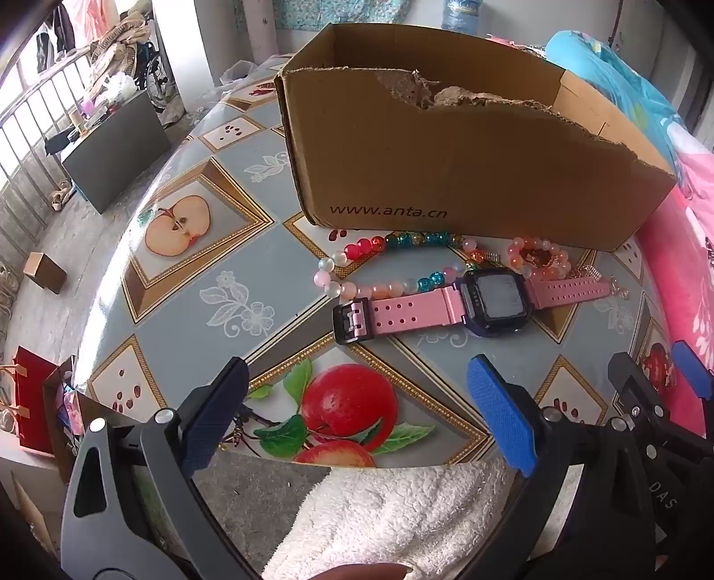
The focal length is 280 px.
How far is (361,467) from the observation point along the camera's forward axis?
0.121 m

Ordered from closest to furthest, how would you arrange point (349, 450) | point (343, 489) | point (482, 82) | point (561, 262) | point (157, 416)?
1. point (157, 416)
2. point (349, 450)
3. point (343, 489)
4. point (561, 262)
5. point (482, 82)

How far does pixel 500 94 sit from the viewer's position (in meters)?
0.259

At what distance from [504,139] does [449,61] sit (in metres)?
0.220

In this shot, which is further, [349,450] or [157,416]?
[349,450]

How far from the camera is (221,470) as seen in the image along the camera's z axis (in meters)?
0.482

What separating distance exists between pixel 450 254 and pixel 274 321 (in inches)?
4.95

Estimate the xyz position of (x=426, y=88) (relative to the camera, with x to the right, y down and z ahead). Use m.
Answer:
(0.031, -0.090, 0.100)

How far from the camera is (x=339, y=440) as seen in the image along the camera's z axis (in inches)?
5.03

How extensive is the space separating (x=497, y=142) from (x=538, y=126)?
27 mm

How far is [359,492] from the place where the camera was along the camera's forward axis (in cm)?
14.2

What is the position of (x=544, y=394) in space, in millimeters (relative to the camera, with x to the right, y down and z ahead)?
(117, 70, 134)

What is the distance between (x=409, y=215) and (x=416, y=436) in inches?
5.46

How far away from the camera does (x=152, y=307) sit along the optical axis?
0.158 metres

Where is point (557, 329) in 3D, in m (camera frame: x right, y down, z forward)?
(0.139, 0.032, 0.155)

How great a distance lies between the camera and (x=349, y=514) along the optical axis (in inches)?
5.26

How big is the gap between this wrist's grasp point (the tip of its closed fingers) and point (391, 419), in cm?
4.1

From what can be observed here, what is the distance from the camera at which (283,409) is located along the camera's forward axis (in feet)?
0.444

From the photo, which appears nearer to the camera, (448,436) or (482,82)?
(448,436)

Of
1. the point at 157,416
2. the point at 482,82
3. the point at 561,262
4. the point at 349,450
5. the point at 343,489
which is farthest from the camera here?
the point at 482,82

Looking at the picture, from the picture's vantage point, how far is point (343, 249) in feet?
0.611

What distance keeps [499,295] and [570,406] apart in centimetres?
9.6

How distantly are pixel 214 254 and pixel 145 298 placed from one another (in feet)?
0.220

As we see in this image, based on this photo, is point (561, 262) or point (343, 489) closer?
point (343, 489)

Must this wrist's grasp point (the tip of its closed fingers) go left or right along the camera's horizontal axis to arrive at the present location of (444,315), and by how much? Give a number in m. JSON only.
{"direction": "right", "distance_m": 0.049}

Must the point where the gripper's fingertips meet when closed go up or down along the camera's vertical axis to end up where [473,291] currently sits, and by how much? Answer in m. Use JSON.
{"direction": "up", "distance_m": 0.030}

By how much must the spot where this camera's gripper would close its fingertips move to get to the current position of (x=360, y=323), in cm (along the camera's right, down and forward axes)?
(0.1, -1.3, 2.1)
